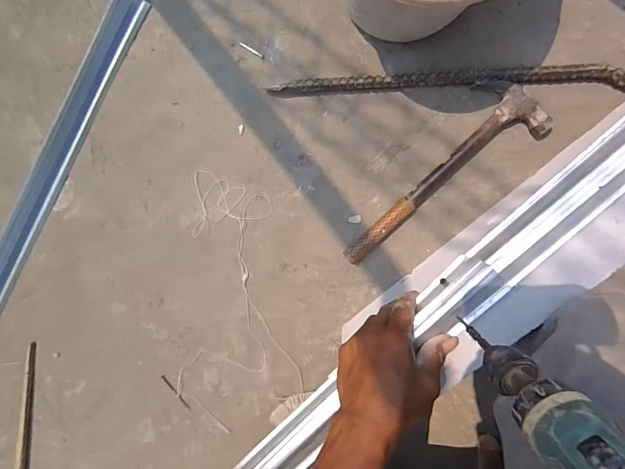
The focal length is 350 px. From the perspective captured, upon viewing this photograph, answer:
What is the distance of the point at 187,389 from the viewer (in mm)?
602

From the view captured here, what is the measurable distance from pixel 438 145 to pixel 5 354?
2.795 feet

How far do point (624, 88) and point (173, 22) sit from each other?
2.191 feet

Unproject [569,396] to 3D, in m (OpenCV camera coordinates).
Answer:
(0.160, 0.101, 0.228)

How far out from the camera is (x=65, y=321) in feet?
2.01

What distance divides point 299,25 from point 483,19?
0.886 ft

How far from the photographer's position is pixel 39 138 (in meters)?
0.59

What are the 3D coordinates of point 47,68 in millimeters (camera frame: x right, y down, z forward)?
(-450, -281, 573)

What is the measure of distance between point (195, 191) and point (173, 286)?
166 millimetres

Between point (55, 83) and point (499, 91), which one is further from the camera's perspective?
point (55, 83)

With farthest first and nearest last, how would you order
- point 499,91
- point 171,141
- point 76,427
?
point 76,427 > point 171,141 > point 499,91

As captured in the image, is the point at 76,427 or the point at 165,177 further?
the point at 76,427

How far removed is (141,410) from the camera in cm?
61.9

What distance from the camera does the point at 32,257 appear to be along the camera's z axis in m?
0.59

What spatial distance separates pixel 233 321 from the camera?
0.59 metres

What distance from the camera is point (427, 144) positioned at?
54.6 centimetres

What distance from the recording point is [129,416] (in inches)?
24.49

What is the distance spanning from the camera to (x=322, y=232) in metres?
0.56

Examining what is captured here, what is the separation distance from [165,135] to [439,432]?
655 millimetres

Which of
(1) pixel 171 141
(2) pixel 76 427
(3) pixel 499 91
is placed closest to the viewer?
(3) pixel 499 91

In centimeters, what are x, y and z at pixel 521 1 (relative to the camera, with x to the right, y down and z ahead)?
(29.9, -33.4, 51.7)

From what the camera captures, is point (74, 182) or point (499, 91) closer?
point (499, 91)

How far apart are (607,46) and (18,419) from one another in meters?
1.15
